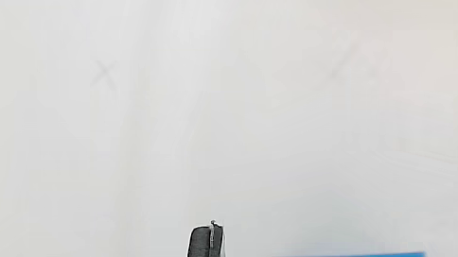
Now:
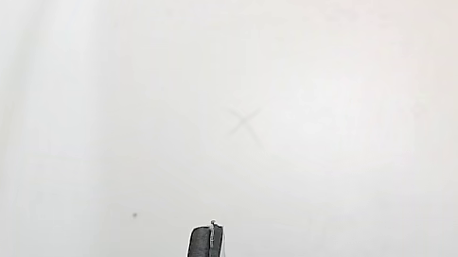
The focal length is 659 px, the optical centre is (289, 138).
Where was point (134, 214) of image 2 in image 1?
out of view
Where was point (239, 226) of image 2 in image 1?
out of view
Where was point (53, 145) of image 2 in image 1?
out of view
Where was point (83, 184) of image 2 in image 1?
out of view
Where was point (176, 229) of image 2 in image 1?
out of view
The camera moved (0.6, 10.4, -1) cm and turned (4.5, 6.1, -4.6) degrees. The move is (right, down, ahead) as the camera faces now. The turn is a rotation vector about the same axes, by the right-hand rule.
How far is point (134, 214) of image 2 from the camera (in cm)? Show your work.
Match in image 1: out of view, so can't triangulate
Depth by eye ~ 22.5 cm
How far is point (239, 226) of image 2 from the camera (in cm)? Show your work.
Match in image 1: out of view, so can't triangulate
Depth by eye ~ 22.8 cm
